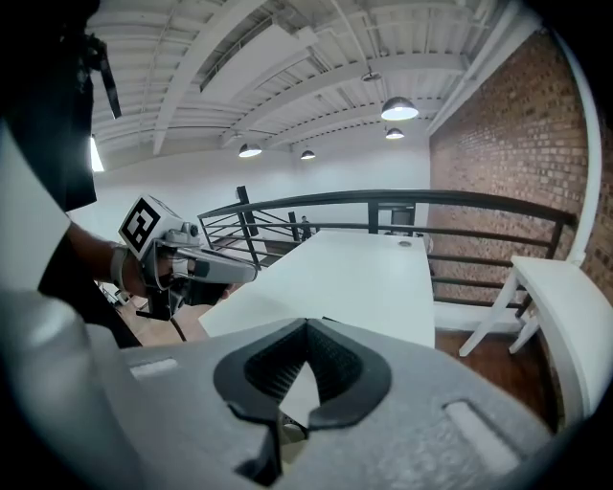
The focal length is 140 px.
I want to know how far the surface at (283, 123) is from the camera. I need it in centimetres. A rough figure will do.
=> 346
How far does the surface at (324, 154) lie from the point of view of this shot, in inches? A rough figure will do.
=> 200
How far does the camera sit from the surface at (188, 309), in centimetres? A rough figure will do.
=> 156
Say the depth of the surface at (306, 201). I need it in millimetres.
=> 1006
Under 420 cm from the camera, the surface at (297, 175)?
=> No
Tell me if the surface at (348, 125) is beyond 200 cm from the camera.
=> Yes
